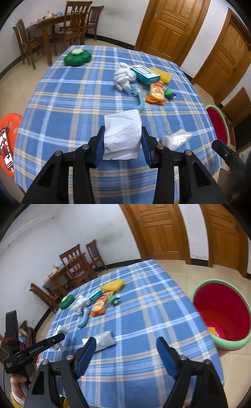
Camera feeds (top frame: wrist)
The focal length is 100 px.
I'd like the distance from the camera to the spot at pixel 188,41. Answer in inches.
46.6 in.

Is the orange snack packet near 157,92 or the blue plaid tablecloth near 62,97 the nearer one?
The blue plaid tablecloth.

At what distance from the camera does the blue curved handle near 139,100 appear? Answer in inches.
8.4 in.

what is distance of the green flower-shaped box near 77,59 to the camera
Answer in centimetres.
24.3 cm.

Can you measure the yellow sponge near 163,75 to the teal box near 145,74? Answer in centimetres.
8.7 cm.

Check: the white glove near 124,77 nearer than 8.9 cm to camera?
No.

